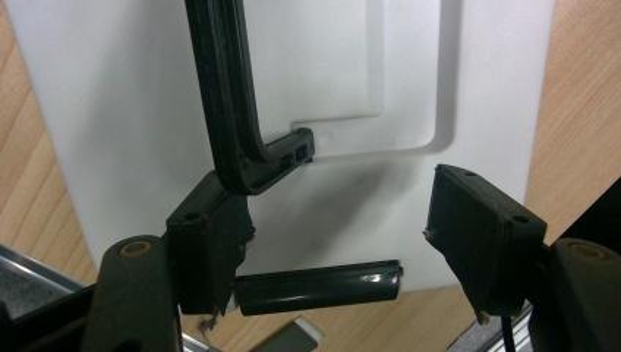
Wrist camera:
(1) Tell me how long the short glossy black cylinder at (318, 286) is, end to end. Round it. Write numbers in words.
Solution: Three inches.
